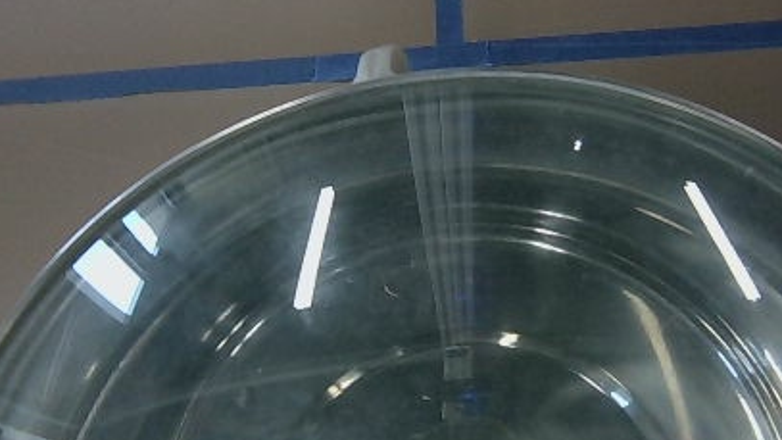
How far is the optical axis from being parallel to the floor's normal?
8 deg.
